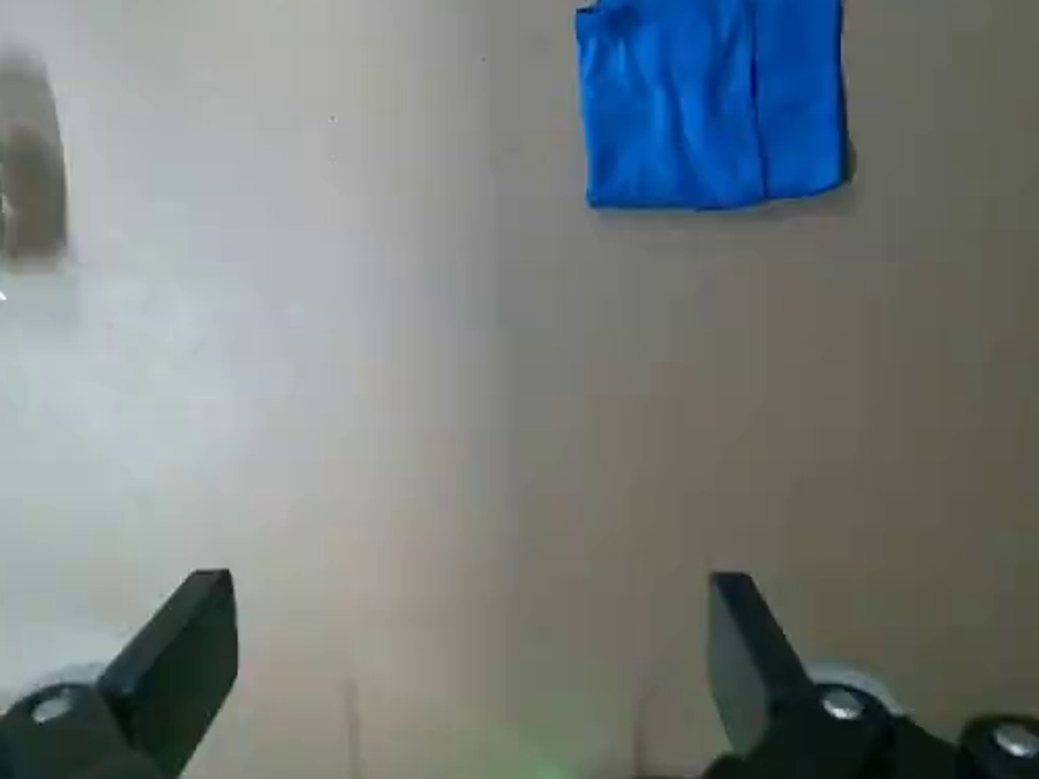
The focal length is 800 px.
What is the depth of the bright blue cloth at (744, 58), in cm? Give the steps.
Actual size ~ 17.1 cm
Opposite edges: (579, 69), (839, 52)
Size in pixels = sqrt((839 - 579)**2 + (69 - 52)**2) = 261 px
Distance = focal length * actual size / size in pixels = 800 * 17.1 / 261 = 52.4 cm
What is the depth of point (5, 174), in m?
0.604
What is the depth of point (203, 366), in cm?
61.6
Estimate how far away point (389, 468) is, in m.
0.615
